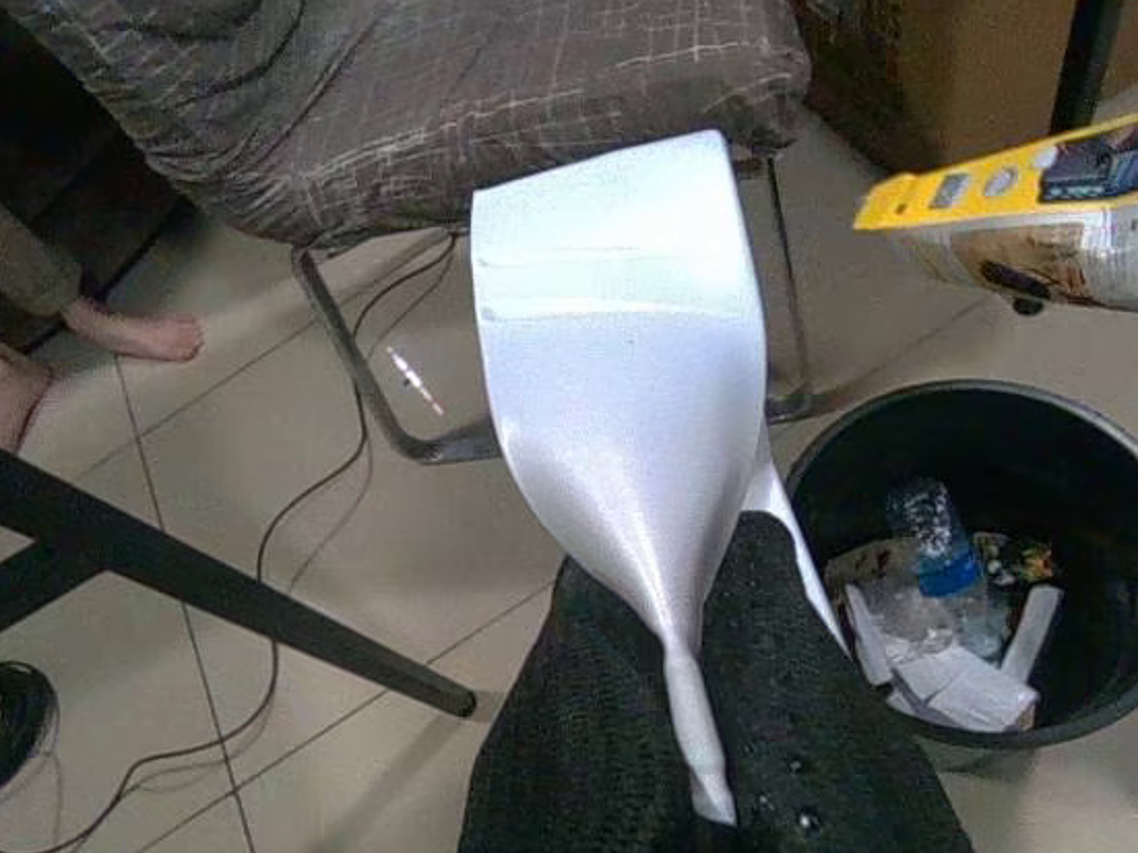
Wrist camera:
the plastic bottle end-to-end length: 14.7 cm
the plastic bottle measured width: 4.8 cm
